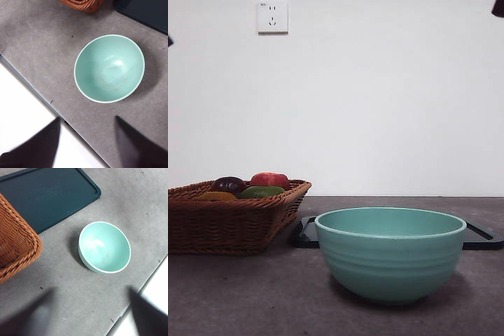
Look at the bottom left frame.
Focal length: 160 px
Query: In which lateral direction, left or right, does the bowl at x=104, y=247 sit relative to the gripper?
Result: Right
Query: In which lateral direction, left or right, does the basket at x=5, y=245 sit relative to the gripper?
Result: Left
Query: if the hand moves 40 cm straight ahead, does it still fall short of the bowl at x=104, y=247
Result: No
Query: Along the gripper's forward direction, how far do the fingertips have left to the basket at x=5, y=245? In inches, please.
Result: 7.4 in
